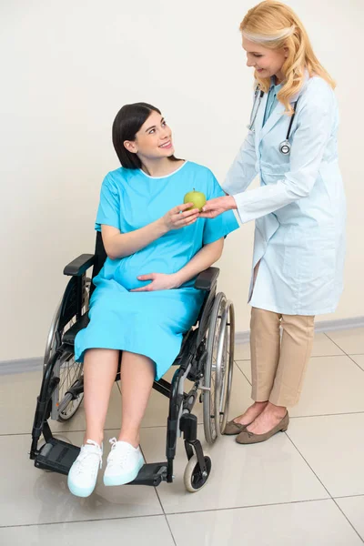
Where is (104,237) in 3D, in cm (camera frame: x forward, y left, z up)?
(238, 25, 11)

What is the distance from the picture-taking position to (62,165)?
2.87 m

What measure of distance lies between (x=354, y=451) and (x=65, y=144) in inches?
62.1

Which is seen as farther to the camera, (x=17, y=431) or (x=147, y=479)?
(x=17, y=431)

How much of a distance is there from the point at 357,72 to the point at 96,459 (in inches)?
83.9

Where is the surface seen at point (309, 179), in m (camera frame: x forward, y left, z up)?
(2.20, -0.39, 0.28)

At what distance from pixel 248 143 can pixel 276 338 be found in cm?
68

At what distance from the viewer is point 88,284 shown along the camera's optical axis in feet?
8.57

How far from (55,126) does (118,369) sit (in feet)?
3.32

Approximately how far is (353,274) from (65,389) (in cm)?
154

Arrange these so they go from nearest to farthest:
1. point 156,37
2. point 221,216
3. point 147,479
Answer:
point 147,479 < point 221,216 < point 156,37

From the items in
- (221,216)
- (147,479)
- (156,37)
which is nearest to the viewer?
(147,479)

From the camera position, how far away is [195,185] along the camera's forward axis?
7.91 ft

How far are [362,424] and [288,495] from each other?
0.57 meters

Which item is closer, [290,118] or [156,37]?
[290,118]

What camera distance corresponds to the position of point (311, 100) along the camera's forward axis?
2.15 metres

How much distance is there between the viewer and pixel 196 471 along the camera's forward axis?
225 centimetres

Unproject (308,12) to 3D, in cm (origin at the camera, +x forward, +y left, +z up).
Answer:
(309, -54, 111)

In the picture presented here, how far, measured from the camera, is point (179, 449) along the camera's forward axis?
2.48m

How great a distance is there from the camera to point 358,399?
288cm

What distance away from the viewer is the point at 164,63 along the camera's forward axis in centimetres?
290

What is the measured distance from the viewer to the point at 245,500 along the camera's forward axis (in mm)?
2215

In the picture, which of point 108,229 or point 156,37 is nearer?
point 108,229
